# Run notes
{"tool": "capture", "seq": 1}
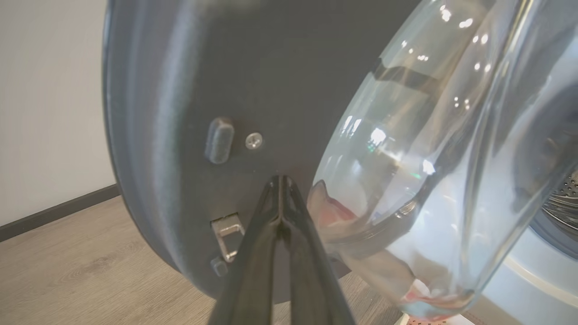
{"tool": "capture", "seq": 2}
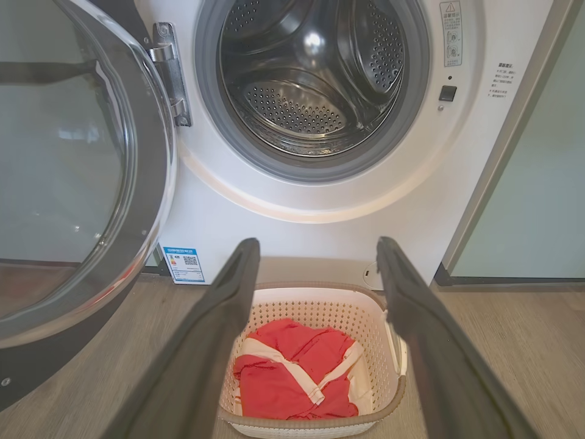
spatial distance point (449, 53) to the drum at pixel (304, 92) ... 8.5 inches.
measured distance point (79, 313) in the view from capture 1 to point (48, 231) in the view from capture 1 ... 12.0 inches.
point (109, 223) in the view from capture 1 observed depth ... 25.6 inches.
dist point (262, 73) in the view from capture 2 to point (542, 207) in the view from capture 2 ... 22.6 inches.
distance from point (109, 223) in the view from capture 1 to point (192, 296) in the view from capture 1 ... 14.1 inches.
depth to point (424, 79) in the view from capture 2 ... 16.5 inches.
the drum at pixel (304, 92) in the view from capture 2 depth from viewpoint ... 17.8 inches.
